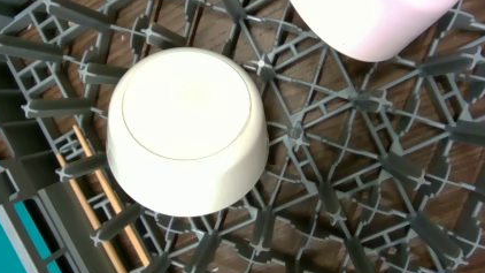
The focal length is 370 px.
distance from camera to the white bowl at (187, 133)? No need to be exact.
~22 cm.
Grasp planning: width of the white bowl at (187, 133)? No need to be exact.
~10 cm.
